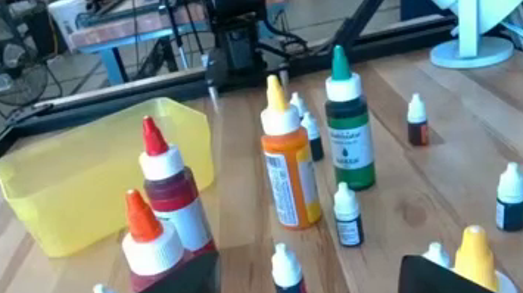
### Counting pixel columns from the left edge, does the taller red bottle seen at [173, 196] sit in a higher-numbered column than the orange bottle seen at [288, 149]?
no

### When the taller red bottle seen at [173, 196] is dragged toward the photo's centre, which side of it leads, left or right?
right

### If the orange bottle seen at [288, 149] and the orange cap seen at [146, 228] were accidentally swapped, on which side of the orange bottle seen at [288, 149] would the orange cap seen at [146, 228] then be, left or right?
right

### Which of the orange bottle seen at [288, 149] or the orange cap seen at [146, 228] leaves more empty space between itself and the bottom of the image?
the orange bottle

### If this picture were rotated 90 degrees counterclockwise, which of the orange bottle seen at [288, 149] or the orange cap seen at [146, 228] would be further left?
the orange bottle

